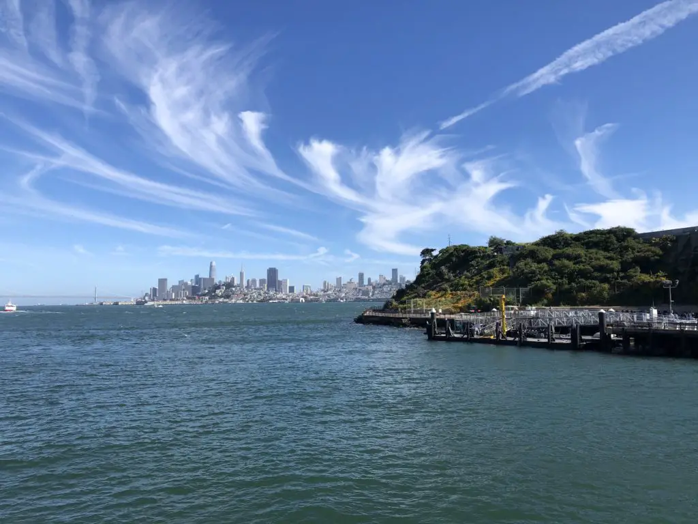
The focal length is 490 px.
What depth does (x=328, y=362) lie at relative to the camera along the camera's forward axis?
1609 inches

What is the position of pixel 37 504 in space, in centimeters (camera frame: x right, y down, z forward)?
(-884, 688, 1392)

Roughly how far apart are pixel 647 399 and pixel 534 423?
7.93 m

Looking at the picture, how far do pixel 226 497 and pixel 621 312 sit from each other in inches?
2021

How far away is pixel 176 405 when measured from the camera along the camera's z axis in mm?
25203

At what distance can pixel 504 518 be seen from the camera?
12.5 m

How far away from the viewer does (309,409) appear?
24.1 metres

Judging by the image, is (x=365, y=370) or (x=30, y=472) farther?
(x=365, y=370)

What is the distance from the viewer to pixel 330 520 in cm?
1271

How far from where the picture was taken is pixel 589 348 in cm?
4400

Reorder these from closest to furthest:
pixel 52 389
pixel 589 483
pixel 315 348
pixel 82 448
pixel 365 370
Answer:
pixel 589 483
pixel 82 448
pixel 52 389
pixel 365 370
pixel 315 348

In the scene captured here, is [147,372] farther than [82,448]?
Yes

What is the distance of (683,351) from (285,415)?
108 ft

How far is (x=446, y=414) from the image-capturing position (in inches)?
882

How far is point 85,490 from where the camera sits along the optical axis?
14773 millimetres

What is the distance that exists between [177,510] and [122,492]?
2.46 metres

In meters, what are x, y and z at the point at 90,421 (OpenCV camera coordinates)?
(-11.77, 7.29, 22.36)

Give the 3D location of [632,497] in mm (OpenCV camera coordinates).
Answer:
(7731, 6410, 13383)

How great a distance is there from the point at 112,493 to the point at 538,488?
489 inches

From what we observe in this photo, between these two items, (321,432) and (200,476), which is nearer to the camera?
(200,476)

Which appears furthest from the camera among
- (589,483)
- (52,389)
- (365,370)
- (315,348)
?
(315,348)

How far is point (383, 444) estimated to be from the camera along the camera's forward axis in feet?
59.9

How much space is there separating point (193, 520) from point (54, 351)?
4907 centimetres
